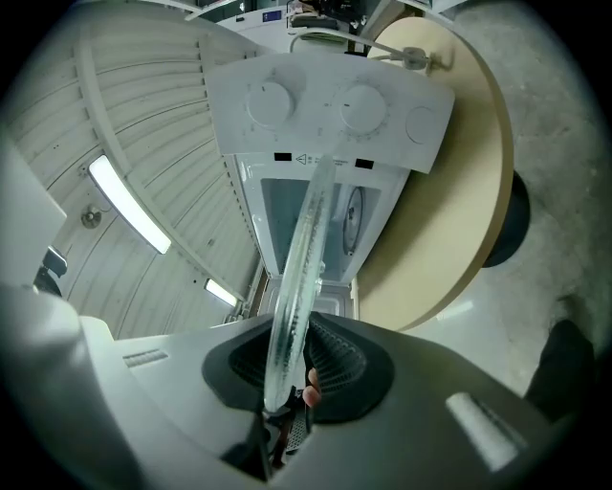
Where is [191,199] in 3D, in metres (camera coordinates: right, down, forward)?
(-2.075, -0.826, 2.176)

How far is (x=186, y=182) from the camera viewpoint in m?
1.971

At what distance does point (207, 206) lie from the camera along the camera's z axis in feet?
8.618

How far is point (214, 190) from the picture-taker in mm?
2774

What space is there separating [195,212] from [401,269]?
3157mm

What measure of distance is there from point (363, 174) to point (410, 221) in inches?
4.13

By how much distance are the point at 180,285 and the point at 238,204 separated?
264.9cm

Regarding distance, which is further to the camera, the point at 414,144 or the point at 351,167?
the point at 351,167

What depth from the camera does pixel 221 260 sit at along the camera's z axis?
3366 millimetres

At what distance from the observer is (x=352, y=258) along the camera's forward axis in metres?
0.348

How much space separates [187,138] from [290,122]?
3028mm

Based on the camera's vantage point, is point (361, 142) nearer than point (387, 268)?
Yes

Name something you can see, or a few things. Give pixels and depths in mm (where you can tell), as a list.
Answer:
- plate [300,257]
- dial panel [325,111]: 108 mm

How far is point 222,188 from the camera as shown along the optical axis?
3017 mm

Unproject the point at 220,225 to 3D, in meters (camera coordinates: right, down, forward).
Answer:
(-2.061, -0.471, 3.193)

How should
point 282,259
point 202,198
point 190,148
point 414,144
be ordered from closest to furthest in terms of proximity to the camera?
point 414,144 → point 282,259 → point 190,148 → point 202,198

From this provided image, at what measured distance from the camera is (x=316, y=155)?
0.158 m

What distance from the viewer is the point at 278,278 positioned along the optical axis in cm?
44.7
